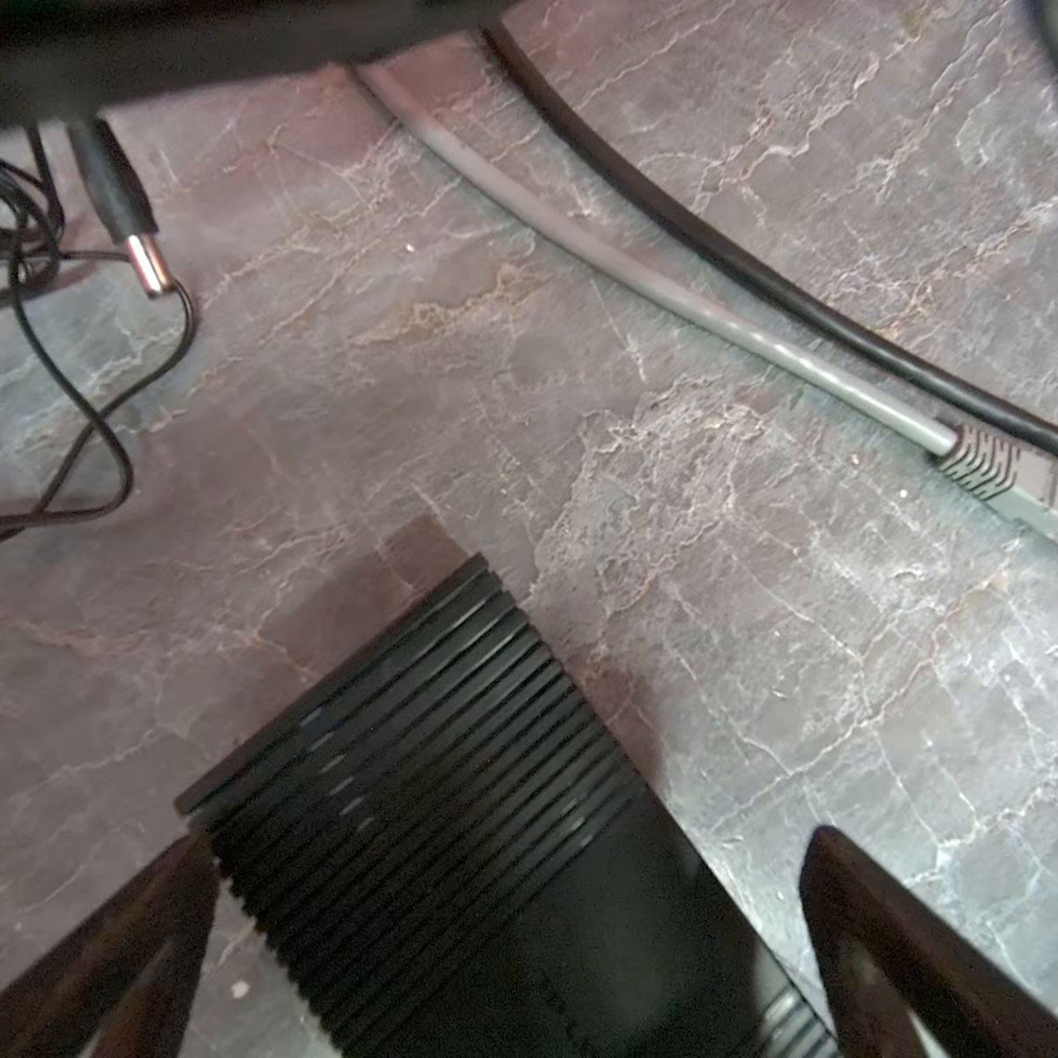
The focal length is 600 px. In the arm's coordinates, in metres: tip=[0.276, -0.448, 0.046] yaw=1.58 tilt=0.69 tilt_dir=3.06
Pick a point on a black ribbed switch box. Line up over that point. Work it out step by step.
Black ribbed switch box: pixel (445, 826)
Spot straight below the gripper: (498, 853)
Offset right in the picture ≈ -0.010 m
Offset up in the picture ≈ 0.004 m
Picture right, in the arm's axes = (cos(yaw), sin(yaw)) = (cos(1.58), sin(1.58)) = (-0.009, 1.000)
Picture up, in the arm's axes = (-sin(yaw), cos(yaw)) = (-1.000, -0.009)
Move = offset right × picture right + offset up × picture up = -0.010 × (-0.009, 1.000) + 0.004 × (-1.000, -0.009) = (-0.004, -0.010) m
New position = tip + move = (0.276, -0.448) + (-0.004, -0.010) = (0.272, -0.458) m
Length of the move = √((-0.004)² + (-0.010)²) = 0.011 m
Lined up before the move (within 0.02 m)? 0.011 < 0.02, so yes
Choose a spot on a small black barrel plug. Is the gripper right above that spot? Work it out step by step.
Small black barrel plug: pixel (132, 235)
Spot straight below the gripper: (498, 853)
Offset right in the picture ≈ -0.065 m
Offset up in the picture ≈ 0.098 m
Picture right, in the arm's axes = (cos(yaw), sin(yaw)) = (cos(1.58), sin(1.58)) = (-0.009, 1.000)
Picture up, in the arm's axes = (-sin(yaw), cos(yaw)) = (-1.000, -0.009)
Move = offset right × picture right + offset up × picture up = -0.065 × (-0.009, 1.000) + 0.098 × (-1.000, -0.009) = (-0.097, -0.066) m
New position = tip + move = (0.276, -0.448) + (-0.097, -0.066) = (0.179, -0.514) m
Length of the move = √((-0.097)² + (-0.066)²) = 0.117 m
Lined up (within 0.02 m)? 0.117 ≥ 0.02, so no
